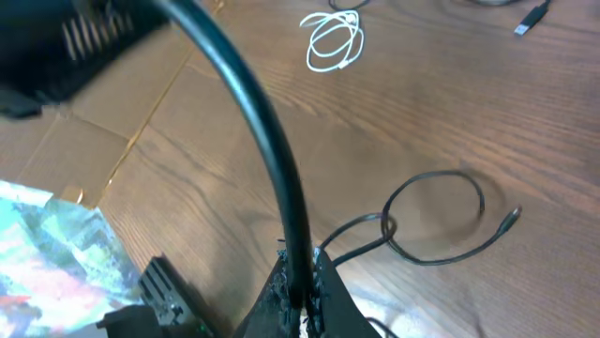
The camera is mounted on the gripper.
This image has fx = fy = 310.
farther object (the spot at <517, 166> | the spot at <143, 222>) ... spot at <143, 222>
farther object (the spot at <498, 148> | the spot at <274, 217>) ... spot at <274, 217>
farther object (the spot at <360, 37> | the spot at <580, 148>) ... spot at <360, 37>
